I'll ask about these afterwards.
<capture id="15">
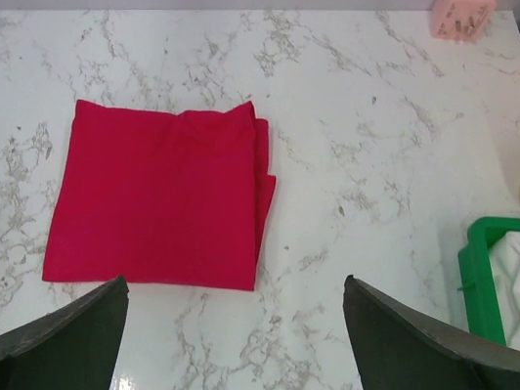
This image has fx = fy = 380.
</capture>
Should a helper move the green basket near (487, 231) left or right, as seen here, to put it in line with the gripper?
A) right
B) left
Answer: B
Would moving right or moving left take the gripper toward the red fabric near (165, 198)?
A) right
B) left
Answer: B
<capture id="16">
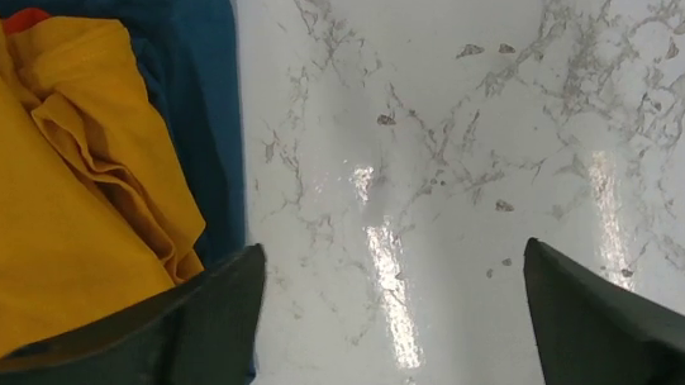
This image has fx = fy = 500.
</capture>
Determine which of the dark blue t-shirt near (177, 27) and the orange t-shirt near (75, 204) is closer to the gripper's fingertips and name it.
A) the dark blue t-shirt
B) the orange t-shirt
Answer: B
